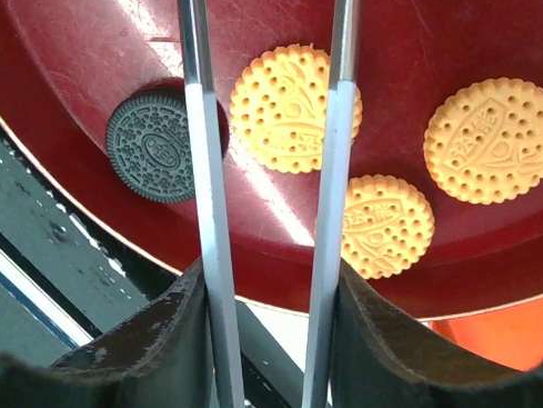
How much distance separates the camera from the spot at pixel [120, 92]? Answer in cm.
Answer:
19.0 cm.
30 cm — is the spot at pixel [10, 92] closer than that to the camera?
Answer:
Yes.
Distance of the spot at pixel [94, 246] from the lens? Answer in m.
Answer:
0.231 m.
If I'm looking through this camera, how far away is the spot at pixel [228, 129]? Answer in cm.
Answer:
19.0 cm.
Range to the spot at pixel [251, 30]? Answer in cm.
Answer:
17.2 cm.
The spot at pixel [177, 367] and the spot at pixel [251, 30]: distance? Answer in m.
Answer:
0.136 m.
